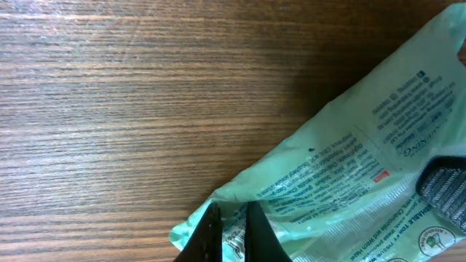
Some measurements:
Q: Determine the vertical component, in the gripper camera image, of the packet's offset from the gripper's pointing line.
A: up: 0.020 m
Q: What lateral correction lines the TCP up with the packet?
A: right: 0.035 m
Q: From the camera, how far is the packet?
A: about 0.081 m
